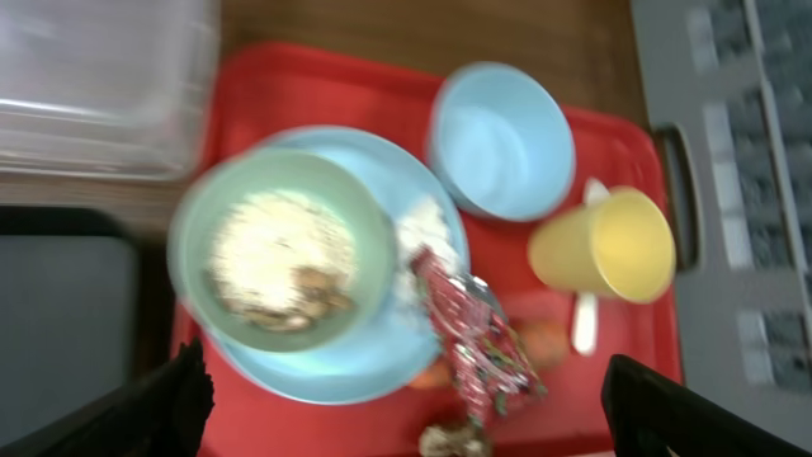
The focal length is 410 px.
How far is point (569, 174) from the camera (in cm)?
31.6
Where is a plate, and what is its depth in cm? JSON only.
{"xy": [345, 373], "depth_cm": 28.2}
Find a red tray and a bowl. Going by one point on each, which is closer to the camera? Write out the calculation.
Red tray: at (288, 86), depth ≈ 30.2 cm
Bowl: at (283, 170), depth ≈ 26.2 cm
Compare the depths: 26.2 < 30.2
Answer: bowl
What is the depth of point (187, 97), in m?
0.27
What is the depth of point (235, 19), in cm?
29.9
